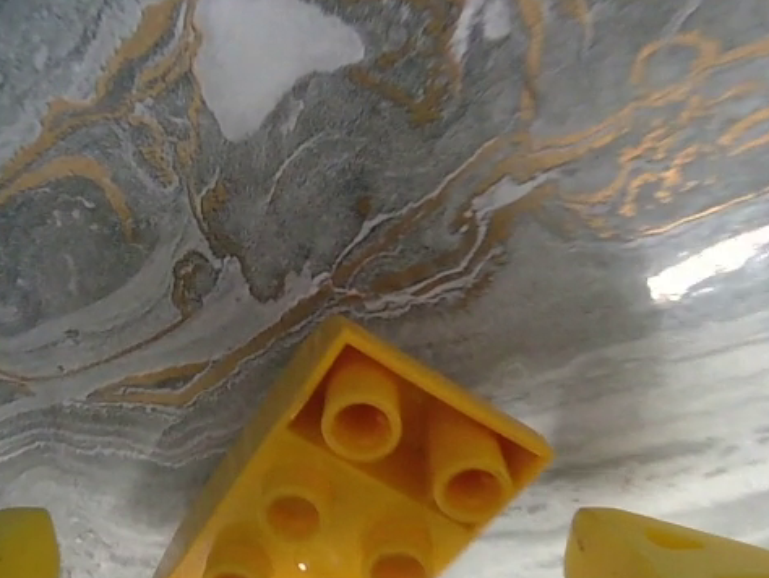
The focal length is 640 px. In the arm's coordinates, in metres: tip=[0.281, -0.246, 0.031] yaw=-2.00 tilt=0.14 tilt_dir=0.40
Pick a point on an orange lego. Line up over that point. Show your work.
Orange lego: pixel (335, 523)
Spot straight below the gripper: (310, 544)
Error right in the image ≈ 0.004 m
Error up in the image ≈ 0.007 m
Image right, in the arm's axes = (cos(yaw), sin(yaw)) = (cos(-2.00), sin(-2.00)) = (-0.416, -0.909)
Image up, in the arm's axes = (-sin(yaw), cos(yaw)) = (0.909, -0.416)
Move = error right × image right + error up × image up = 0.004 × (-0.416, -0.909) + 0.007 × (0.909, -0.416) = (0.005, -0.007) m
New position = tip + move = (0.281, -0.246) + (0.005, -0.007) = (0.286, -0.253) m
Length of the move = √(0.005² + (-0.007)²) = 0.009 m
Lined up before moving (within 0.02 m)? 0.009 < 0.02, so yes
